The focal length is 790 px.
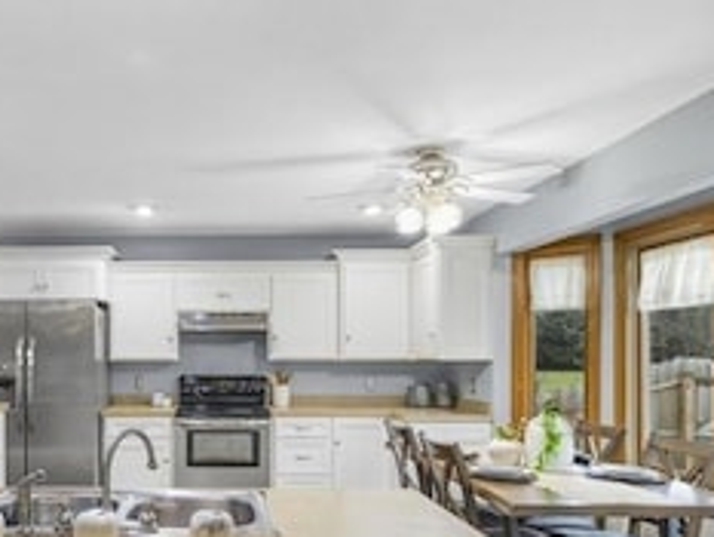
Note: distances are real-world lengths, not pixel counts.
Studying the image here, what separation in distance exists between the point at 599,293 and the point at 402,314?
4.92 feet

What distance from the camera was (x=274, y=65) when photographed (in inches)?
112

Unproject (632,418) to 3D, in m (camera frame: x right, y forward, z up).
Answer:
(1.55, 5.04, -0.92)

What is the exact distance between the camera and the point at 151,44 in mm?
2570

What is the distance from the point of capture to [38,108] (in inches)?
123

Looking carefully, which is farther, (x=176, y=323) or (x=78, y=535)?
(x=176, y=323)

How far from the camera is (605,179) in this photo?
167 inches

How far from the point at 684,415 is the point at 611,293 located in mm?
914

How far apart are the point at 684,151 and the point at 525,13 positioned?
1.29 metres

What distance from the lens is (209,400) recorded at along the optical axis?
5.91 m

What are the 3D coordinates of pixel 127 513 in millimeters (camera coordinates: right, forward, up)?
(-630, 2011, -666)

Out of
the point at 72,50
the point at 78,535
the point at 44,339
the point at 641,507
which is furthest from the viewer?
the point at 44,339

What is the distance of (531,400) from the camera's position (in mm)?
5724

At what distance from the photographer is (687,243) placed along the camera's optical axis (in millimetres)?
4656

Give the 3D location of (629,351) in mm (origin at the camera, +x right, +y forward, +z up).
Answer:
(1533, 5104, -529)

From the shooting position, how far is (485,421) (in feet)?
19.1

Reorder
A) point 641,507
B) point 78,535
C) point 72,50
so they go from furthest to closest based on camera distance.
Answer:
point 641,507 > point 72,50 > point 78,535

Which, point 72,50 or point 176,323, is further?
point 176,323

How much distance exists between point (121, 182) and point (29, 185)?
56cm

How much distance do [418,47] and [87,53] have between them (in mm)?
1085

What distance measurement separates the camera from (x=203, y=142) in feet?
12.2

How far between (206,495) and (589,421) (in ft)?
11.6
